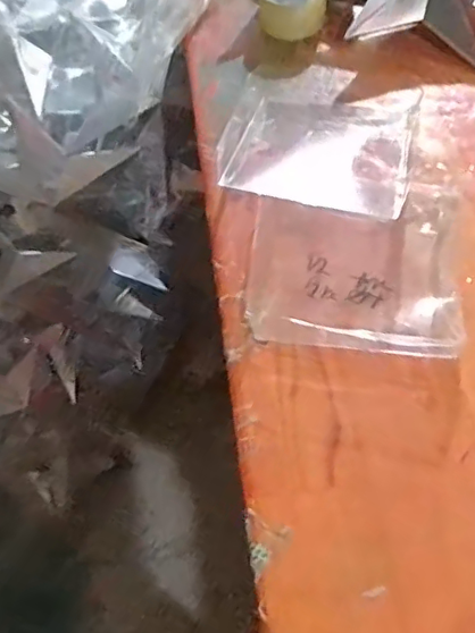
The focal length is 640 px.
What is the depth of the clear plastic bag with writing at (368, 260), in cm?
56.7
